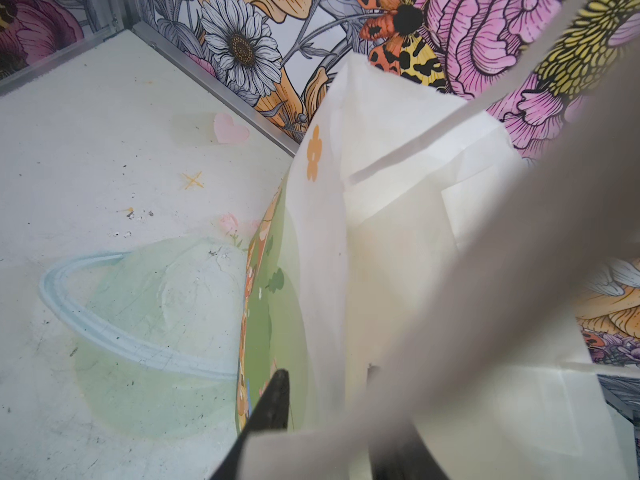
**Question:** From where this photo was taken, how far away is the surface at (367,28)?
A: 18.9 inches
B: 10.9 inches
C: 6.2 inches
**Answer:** B

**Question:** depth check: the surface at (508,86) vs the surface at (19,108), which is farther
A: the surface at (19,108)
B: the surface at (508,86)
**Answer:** A

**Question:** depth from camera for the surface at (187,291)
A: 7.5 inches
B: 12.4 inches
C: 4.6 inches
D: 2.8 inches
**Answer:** B

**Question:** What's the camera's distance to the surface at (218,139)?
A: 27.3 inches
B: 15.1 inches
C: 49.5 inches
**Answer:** B

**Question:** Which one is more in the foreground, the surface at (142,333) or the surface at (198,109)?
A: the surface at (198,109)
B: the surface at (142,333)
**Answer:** B

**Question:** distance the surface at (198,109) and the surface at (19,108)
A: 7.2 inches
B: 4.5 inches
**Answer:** A

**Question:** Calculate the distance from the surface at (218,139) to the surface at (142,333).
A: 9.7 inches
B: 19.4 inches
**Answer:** A

